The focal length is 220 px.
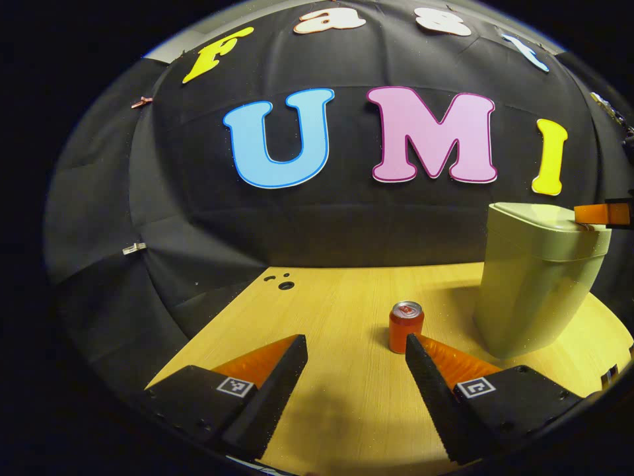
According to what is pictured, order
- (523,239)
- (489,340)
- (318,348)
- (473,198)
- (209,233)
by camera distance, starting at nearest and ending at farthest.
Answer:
(523,239) < (489,340) < (318,348) < (473,198) < (209,233)

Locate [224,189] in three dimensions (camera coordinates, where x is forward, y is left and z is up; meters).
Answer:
(0.649, 0.314, 0.183)

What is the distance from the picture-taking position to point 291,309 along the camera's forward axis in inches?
21.48

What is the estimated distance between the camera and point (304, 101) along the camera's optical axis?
1.534ft

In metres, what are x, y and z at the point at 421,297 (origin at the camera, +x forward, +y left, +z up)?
(0.492, -0.274, -0.182)

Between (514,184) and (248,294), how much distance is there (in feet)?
2.931

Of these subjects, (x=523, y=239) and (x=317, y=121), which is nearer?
(x=523, y=239)

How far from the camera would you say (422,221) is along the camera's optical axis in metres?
0.551

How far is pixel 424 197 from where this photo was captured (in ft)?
1.693

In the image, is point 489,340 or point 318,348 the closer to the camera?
point 489,340

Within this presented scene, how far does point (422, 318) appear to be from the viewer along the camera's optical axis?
0.300 meters

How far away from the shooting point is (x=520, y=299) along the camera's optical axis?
0.179m

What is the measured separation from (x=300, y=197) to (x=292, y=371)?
0.552 meters

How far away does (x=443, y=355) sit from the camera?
0.314ft

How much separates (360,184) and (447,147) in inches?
10.45

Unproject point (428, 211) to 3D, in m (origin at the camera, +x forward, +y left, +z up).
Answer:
(0.534, -0.311, 0.087)

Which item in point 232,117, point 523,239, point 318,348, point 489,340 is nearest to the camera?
point 523,239

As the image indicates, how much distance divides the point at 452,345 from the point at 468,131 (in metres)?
0.585

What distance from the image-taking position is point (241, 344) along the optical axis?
41.3cm

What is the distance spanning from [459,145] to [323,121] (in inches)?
14.43

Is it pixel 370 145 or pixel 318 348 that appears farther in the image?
pixel 370 145

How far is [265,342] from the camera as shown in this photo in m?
0.420

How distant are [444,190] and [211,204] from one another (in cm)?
75.2
